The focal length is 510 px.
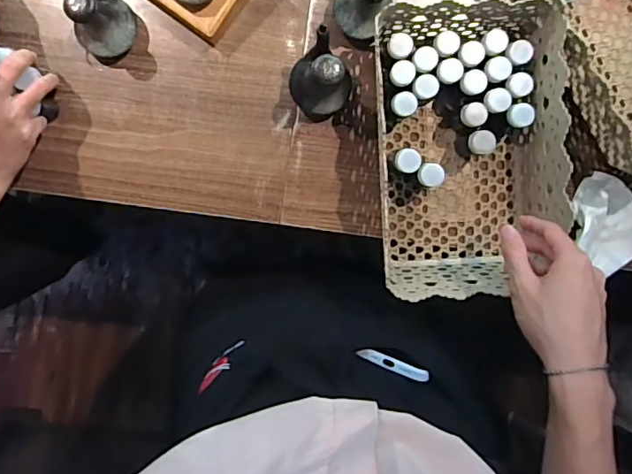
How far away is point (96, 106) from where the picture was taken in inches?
22.24

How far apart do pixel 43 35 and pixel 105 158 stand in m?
0.159

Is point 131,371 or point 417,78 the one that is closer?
point 417,78

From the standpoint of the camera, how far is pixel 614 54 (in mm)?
581

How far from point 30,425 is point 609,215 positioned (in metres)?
1.467

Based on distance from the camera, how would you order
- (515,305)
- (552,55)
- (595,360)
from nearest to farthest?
(595,360) < (515,305) < (552,55)

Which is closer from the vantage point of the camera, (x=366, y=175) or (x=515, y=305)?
(x=515, y=305)

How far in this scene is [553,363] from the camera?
0.421 m

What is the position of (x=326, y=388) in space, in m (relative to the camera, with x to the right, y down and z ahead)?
(0.008, 0.115, 0.421)

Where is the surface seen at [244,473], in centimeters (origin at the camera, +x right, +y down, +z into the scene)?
(-4.7, 14.9, 35.4)

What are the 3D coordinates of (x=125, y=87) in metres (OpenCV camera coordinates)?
(-0.218, -0.174, 0.567)

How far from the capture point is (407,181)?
0.592 meters

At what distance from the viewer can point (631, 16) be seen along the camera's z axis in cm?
57.5

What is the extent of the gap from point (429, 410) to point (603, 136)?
0.362m

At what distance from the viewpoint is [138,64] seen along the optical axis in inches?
22.11

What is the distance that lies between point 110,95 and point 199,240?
34.55 inches

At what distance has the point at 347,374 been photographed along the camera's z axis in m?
0.444

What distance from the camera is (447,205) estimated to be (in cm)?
59.9

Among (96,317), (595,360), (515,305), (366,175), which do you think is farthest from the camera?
(96,317)

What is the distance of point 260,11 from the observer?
1.833ft

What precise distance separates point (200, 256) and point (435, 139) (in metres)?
0.978

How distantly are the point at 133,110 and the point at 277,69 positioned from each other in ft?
0.563

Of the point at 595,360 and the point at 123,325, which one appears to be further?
the point at 123,325
